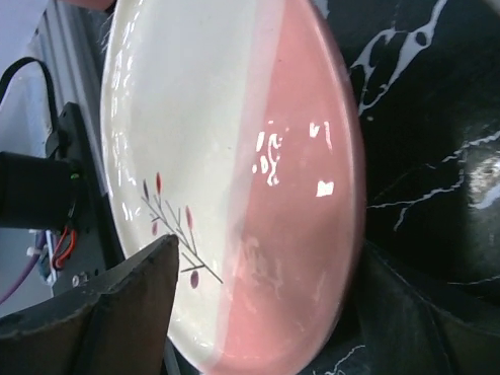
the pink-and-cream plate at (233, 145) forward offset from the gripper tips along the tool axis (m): 0.038
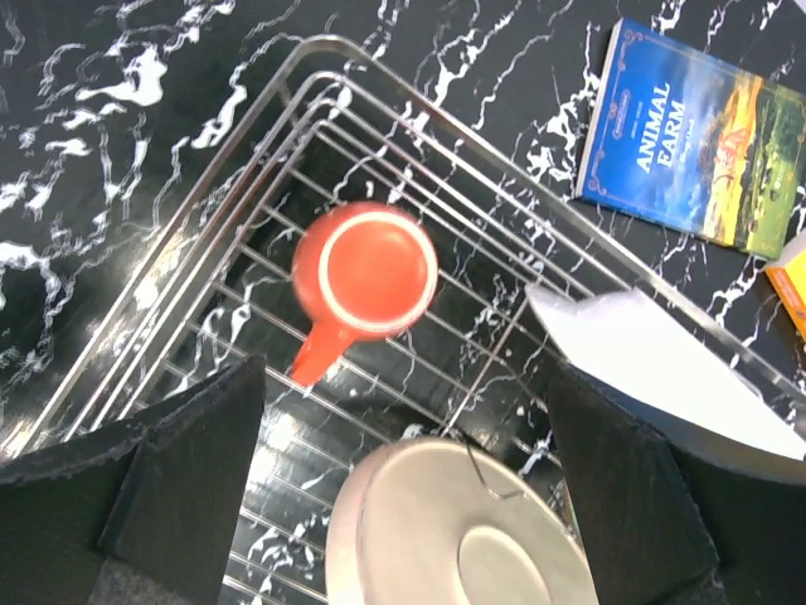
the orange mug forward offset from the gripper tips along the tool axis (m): 0.085
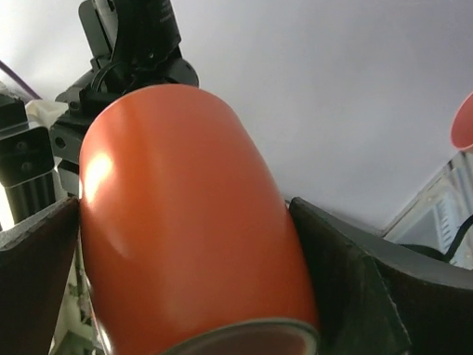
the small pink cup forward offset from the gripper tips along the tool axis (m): 0.213
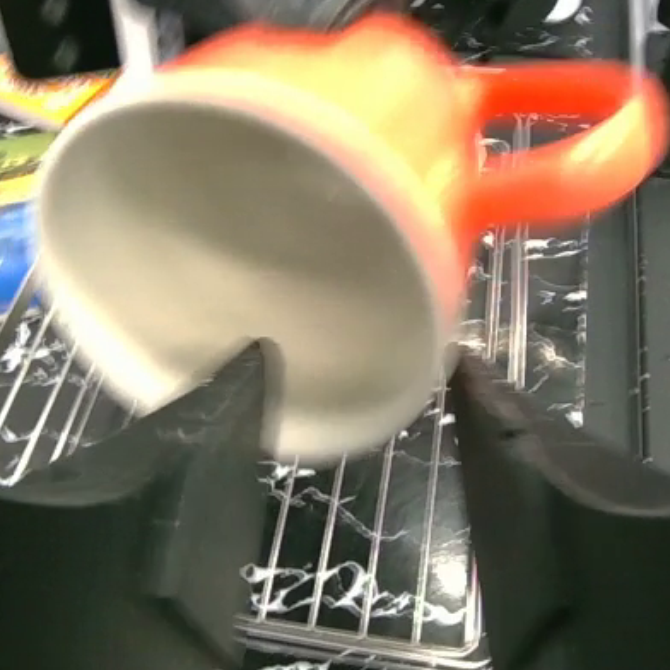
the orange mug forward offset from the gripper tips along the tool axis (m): 0.017
